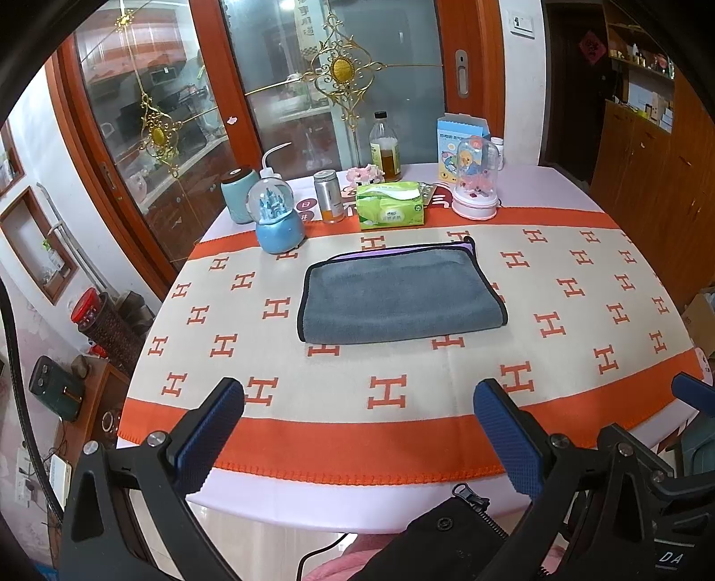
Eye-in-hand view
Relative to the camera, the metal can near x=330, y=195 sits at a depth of 55.2 cm.
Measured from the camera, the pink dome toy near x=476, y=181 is 49.4 cm away.
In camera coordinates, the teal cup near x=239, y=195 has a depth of 61.1 cm.
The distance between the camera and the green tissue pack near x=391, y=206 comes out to 51.3 cm.
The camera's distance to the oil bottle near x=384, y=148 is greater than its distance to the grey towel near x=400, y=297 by 21.1 cm.
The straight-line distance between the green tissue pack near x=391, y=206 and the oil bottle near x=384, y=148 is 23.6 cm.
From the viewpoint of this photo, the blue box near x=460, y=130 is 53.7 cm away.
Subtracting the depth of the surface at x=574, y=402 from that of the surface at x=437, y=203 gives 33.7 cm.
